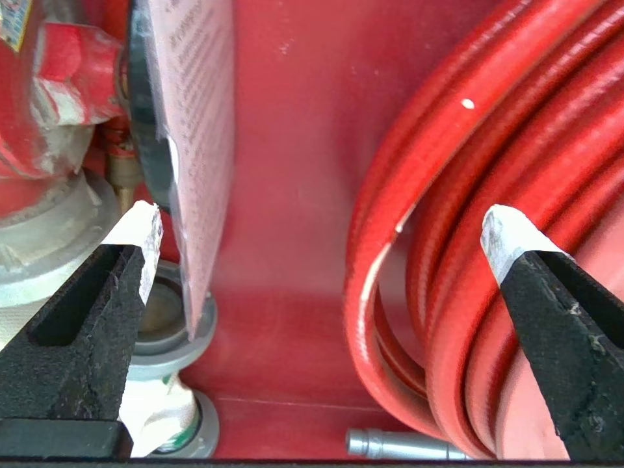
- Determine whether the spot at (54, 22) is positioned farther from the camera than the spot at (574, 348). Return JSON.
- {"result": true}
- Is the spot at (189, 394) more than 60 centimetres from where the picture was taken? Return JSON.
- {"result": false}
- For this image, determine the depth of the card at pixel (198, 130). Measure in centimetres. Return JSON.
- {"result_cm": 16.7}
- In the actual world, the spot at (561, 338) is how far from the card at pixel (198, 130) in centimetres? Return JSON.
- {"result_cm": 14.0}
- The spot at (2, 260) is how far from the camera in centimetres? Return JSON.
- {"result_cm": 20.1}
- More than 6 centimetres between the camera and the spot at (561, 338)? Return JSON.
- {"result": true}
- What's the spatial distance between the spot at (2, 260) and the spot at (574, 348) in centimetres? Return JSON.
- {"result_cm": 23.8}
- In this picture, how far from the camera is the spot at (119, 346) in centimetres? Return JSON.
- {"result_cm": 9.1}
